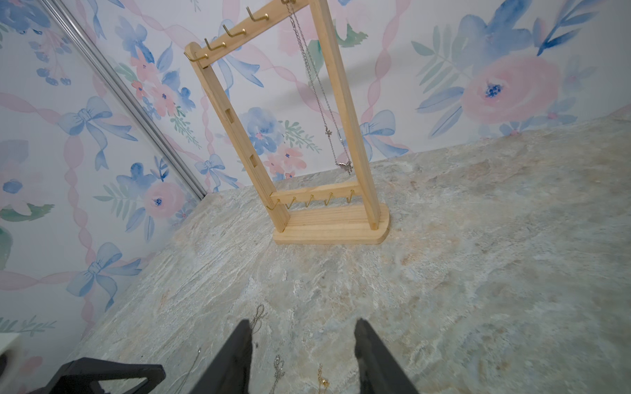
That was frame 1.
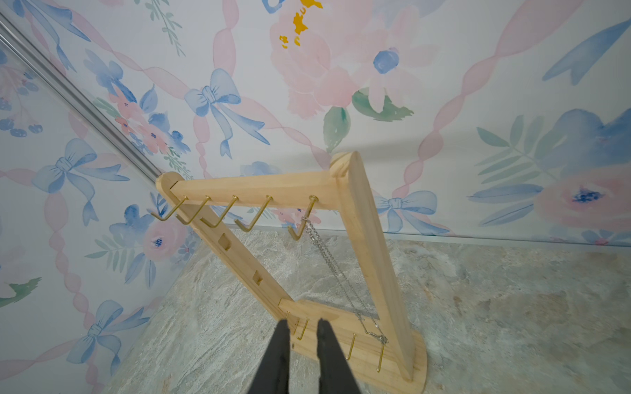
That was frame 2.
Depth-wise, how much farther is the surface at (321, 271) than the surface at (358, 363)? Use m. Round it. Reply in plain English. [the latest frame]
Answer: My estimate is 0.15 meters.
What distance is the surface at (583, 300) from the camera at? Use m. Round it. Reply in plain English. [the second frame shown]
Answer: About 0.34 meters.
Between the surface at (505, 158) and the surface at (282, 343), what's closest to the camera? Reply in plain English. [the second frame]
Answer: The surface at (282, 343).
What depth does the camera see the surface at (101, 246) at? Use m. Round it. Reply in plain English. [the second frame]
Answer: Looks like 0.61 meters.
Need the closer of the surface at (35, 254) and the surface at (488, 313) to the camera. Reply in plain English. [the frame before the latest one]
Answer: It's the surface at (488, 313).
